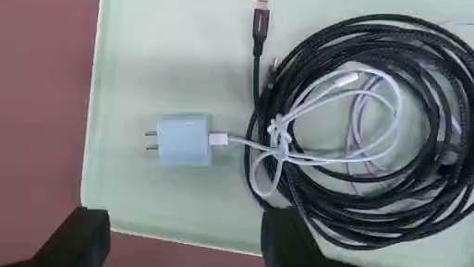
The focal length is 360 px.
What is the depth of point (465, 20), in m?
0.300
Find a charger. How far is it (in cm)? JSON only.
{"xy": [183, 140], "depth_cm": 31.5}
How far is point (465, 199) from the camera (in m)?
0.303
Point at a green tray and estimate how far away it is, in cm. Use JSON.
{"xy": [161, 16], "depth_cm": 31.4}
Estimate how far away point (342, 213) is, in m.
0.319
